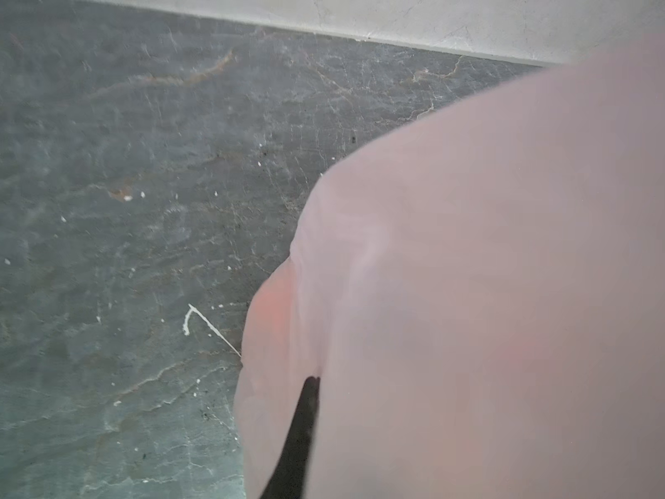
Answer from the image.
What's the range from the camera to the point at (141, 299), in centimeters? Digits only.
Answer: 25.2
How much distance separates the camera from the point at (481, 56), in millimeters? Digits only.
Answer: 434
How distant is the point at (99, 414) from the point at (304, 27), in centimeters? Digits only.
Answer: 48.5
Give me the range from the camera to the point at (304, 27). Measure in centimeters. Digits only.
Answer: 39.7
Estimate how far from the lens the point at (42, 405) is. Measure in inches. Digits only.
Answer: 8.6
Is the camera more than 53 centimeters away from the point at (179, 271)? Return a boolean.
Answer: False
